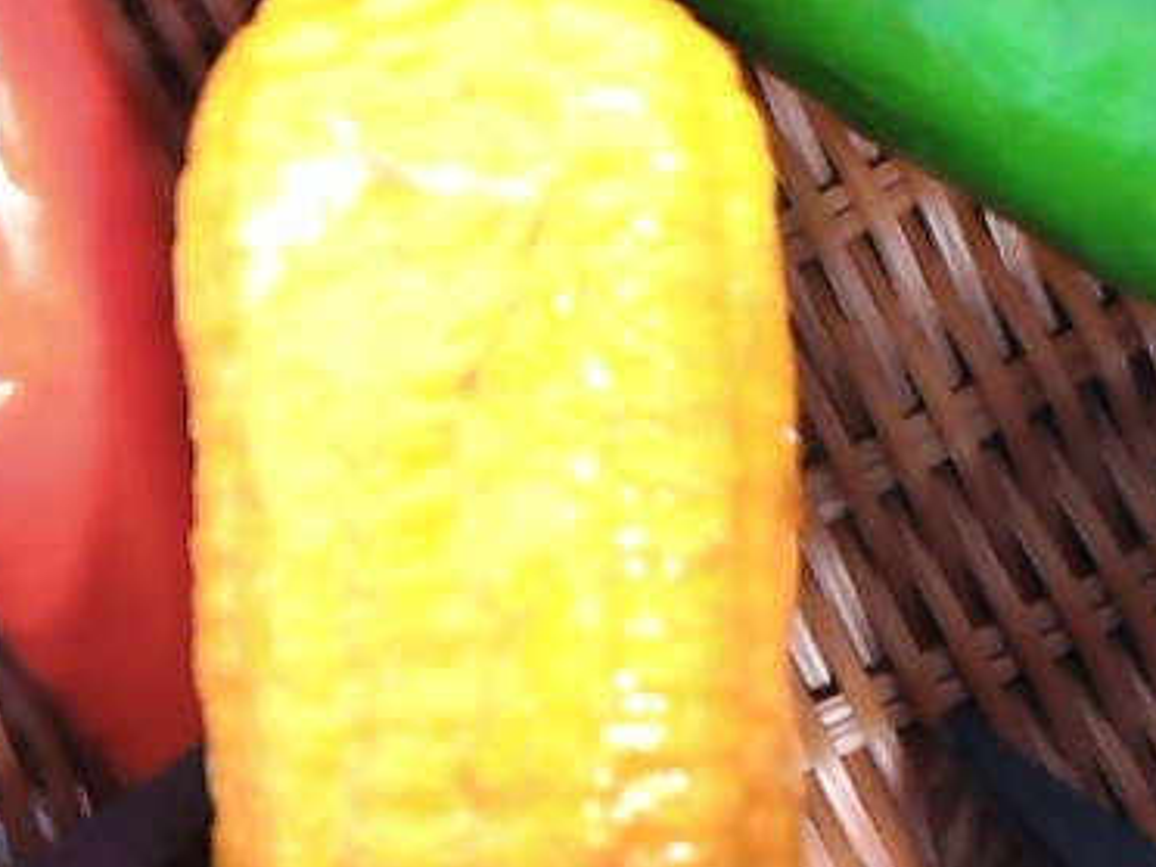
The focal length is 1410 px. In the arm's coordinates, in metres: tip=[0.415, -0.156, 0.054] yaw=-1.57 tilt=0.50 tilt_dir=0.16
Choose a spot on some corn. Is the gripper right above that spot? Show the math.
Corn: pixel (495, 576)
Going straight down, the gripper lands at: (609, 760)
Gap right in the image: about -0.004 m
Gap up in the image: about 0.015 m
Image right, in the arm's axes = (cos(yaw), sin(yaw)) = (cos(-1.57), sin(-1.57)) = (0.001, -1.000)
Image up, in the arm's axes = (-sin(yaw), cos(yaw)) = (1.000, 0.001)
Move = gap right * image right + gap up * image up = -0.004 * (0.001, -1.000) + 0.015 * (1.000, 0.001) = (0.015, 0.004) m
Target = tip + move = (0.415, -0.156) + (0.015, 0.004) = (0.430, -0.152) m
Length of the move = sqrt(0.015^2 + 0.004^2) = 0.016 m
Lined up (within 0.02 m)? 0.016 < 0.02, so yes
